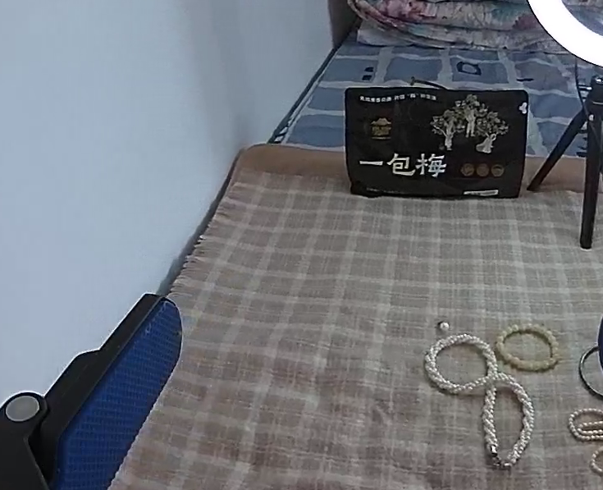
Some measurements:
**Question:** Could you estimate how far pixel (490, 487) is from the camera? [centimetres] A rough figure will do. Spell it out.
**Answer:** thirty-seven centimetres

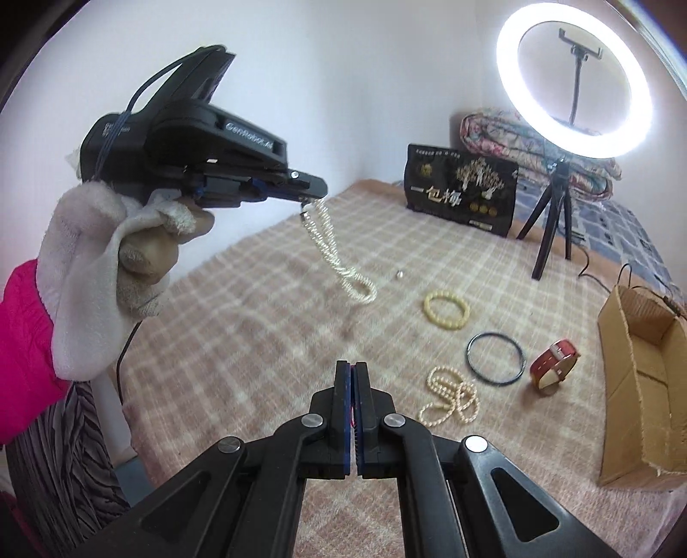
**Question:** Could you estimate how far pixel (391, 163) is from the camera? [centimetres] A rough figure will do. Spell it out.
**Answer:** seventy-five centimetres

